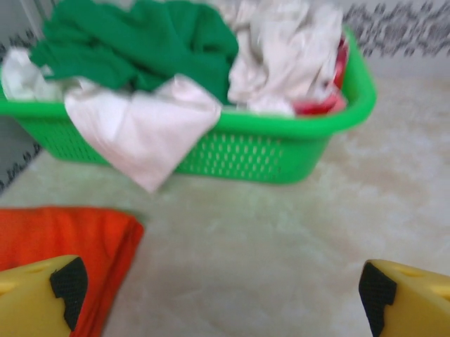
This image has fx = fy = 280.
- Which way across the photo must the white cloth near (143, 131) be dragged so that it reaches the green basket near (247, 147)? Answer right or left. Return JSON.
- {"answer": "right"}
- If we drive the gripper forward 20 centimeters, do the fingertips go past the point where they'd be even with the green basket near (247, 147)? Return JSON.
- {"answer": true}
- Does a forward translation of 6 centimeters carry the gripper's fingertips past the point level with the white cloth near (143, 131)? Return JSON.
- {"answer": false}
